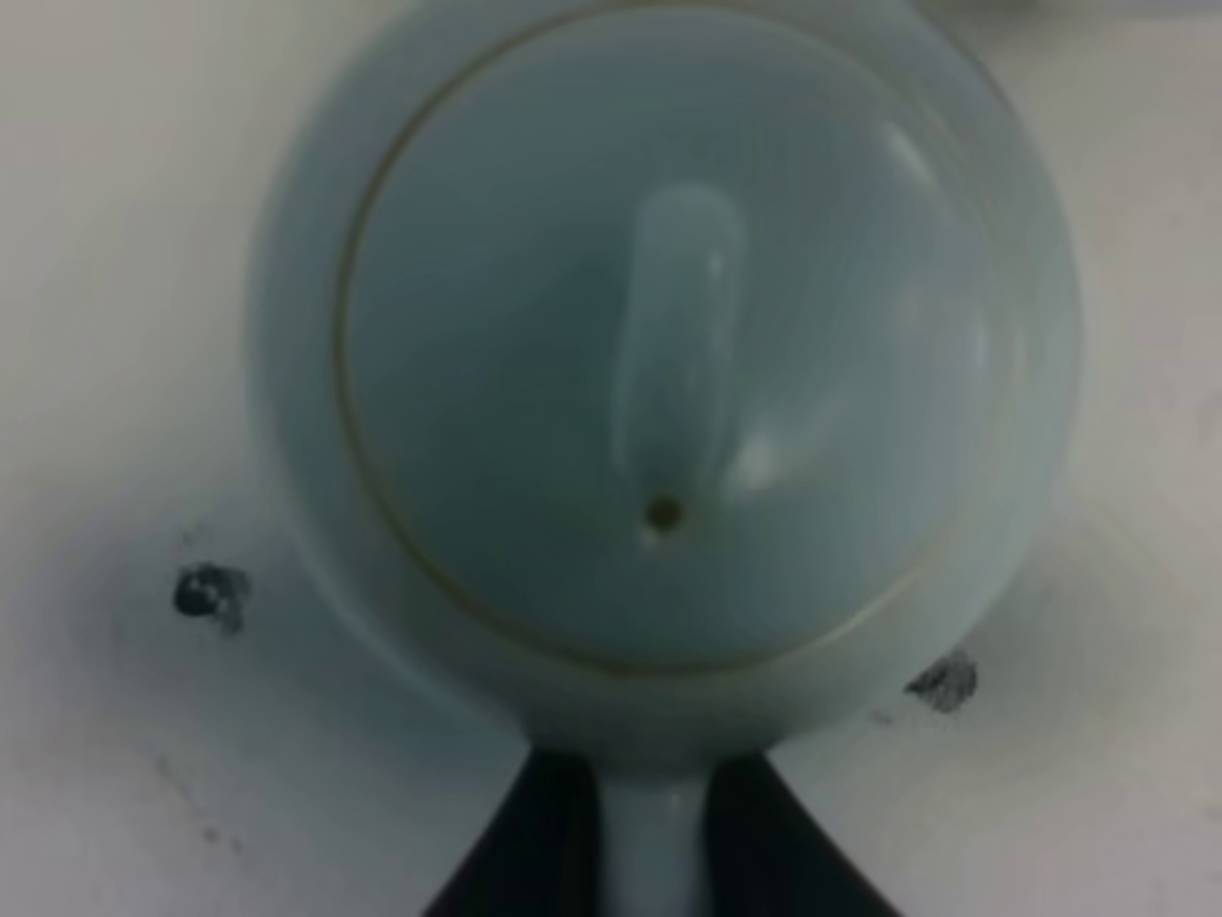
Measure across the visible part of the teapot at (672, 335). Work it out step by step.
Physical size ≈ 12.0 cm
Edges: (375, 651), (952, 40)
Apparent size = sqrt((952 - 375)^2 + (651 - 40)^2) = 840 px
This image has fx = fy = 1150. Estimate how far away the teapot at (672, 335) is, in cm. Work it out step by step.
Distance from the camera = focal length * physical size / apparent size = 1150 * 12.0 / 840 = 16.4 cm
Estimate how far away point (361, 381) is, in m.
0.160
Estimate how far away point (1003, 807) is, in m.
0.176
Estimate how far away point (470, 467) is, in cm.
15.6
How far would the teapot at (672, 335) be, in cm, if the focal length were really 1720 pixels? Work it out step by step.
Distance from the camera = focal length * physical size / apparent size = 1720 * 12.0 / 840 = 24.6 cm
